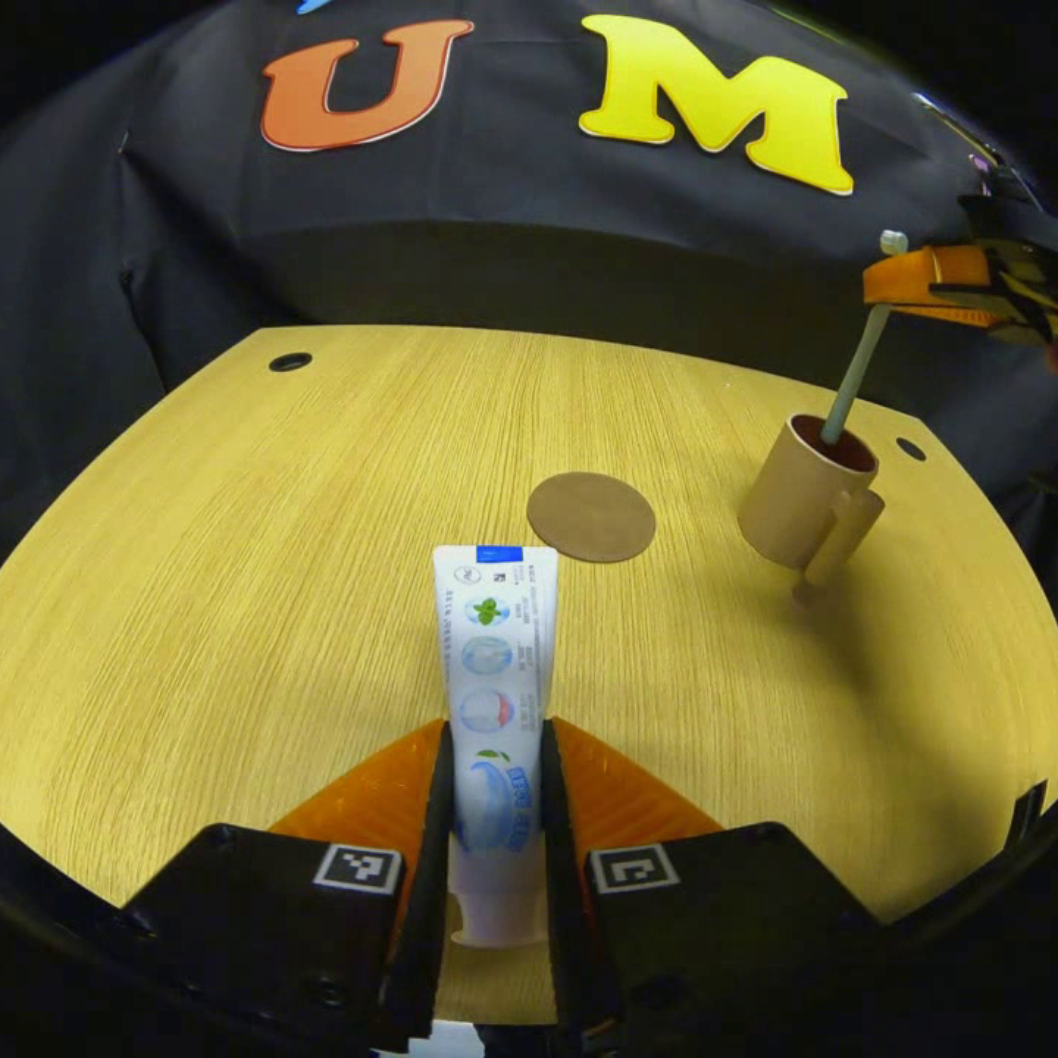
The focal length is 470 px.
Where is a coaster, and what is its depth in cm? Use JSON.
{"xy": [589, 517], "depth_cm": 31.0}
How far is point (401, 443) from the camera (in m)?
0.357
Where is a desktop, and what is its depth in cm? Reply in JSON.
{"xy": [232, 589], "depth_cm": 25.0}
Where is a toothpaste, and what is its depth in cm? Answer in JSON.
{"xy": [497, 661], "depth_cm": 13.4}
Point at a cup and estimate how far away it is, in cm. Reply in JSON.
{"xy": [800, 492], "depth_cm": 25.7}
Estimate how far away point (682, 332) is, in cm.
50.6
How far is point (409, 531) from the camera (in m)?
0.293
